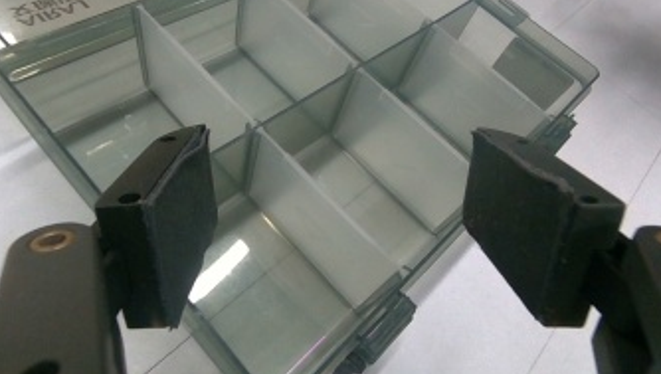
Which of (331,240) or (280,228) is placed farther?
(280,228)

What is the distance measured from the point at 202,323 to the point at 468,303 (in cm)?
11.0

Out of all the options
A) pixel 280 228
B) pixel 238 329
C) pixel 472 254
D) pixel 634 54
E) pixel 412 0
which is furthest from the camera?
pixel 634 54

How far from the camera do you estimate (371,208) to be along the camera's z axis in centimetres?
17.8

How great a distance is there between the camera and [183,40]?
0.18 metres

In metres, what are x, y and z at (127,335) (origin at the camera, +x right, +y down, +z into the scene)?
(-0.064, 0.047, 0.131)

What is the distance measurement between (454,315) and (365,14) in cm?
14.0

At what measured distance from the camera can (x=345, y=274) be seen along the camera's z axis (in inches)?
5.62

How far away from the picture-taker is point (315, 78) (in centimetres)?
17.7

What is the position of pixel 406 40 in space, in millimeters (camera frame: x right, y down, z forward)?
(30, -59, 174)

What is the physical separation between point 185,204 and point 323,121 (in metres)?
0.10

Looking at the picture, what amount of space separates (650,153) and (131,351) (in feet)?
0.91

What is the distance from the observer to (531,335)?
169 mm

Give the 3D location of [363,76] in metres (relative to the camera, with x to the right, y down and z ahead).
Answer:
(0.012, -0.040, 0.157)

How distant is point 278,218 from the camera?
157mm

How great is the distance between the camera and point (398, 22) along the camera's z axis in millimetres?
193

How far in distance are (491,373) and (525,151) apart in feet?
0.33

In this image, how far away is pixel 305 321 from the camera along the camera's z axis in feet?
0.48

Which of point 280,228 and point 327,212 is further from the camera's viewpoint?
point 280,228

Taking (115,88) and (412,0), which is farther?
(412,0)

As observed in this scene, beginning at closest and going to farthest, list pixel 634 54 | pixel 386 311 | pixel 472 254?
pixel 386 311
pixel 472 254
pixel 634 54

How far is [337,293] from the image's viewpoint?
156 mm

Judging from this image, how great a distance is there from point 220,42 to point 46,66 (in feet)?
0.26
